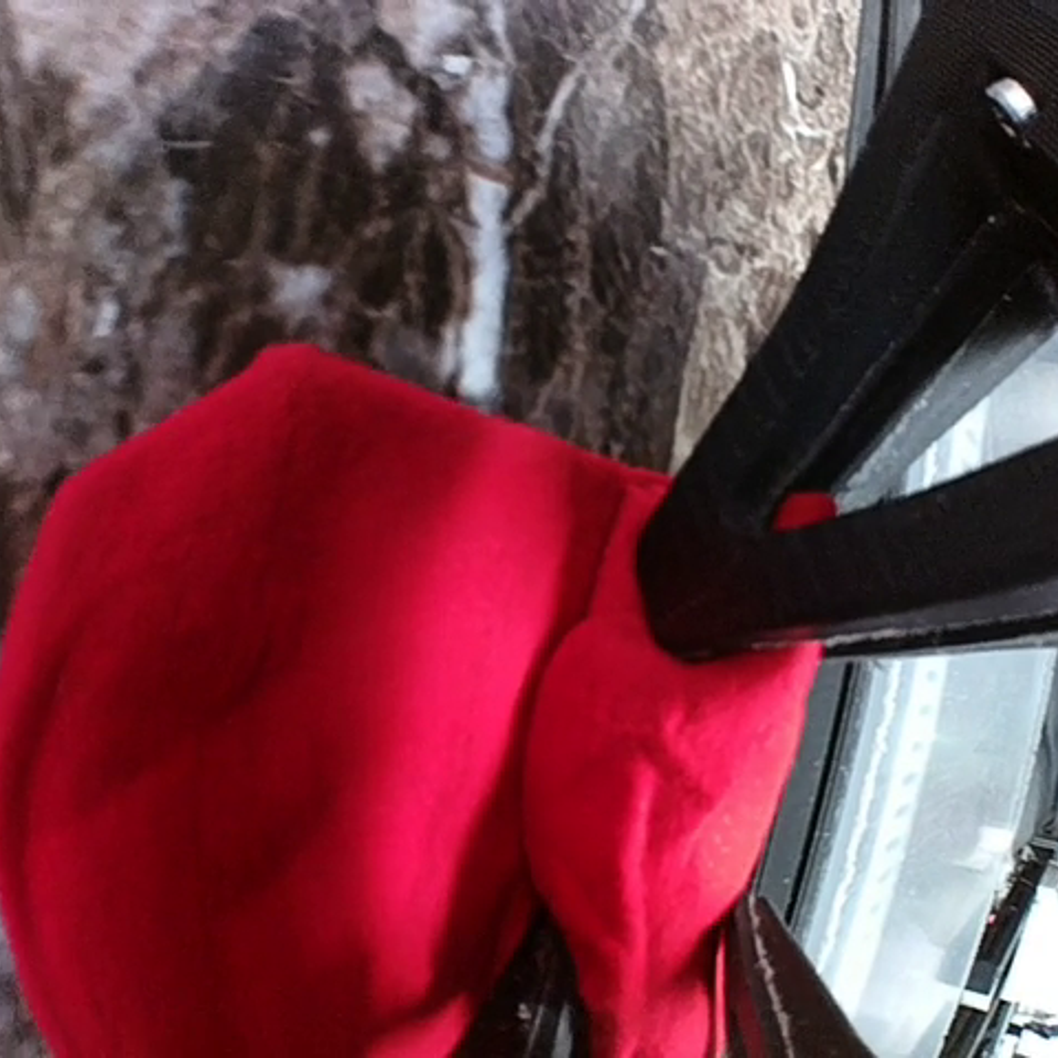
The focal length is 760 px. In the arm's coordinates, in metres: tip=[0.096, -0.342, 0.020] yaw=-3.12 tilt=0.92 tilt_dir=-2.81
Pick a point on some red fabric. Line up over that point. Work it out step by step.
Red fabric: at (338, 704)
Where the gripper would land: (585, 893)
Gap right in the picture ≈ -0.034 m
Gap up in the picture ≈ 0.042 m
Picture right, in the arm's axes = (cos(yaw), sin(yaw)) = (cos(-3.12), sin(-3.12)) = (-1.000, -0.022)
Picture up, in the arm's axes = (-sin(yaw), cos(yaw)) = (0.022, -1.000)
Move = gap right * picture right + gap up * picture up = -0.034 * (-1.000, -0.022) + 0.042 * (0.022, -1.000) = (0.035, -0.041) m
Goal = tip + move = (0.096, -0.342) + (0.035, -0.041) = (0.131, -0.383) m
Distance to move = sqrt(0.035^2 + (-0.041)^2) = 0.054 m
Lined up before the move (within 0.02 m)? 0.054 >= 0.02, so no
